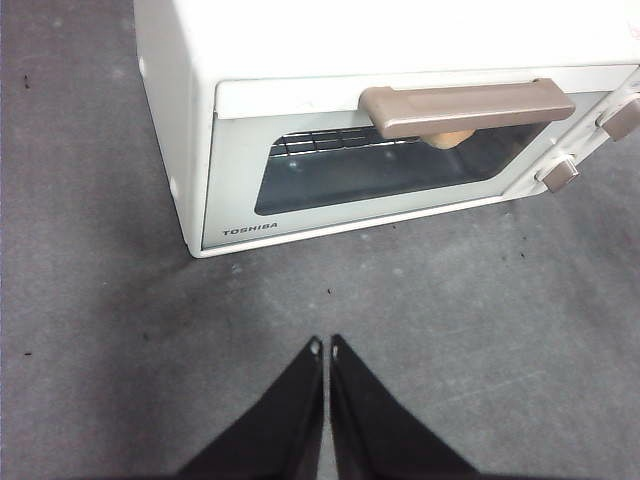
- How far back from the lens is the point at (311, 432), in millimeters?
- 89 millimeters.
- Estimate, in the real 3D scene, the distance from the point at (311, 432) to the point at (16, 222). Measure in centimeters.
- 34.3 centimeters.
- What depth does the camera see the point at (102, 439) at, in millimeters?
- 288 millimeters.
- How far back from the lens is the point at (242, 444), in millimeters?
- 72 millimeters.
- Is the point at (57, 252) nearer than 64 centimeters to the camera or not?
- Yes.
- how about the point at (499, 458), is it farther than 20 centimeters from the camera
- Yes.
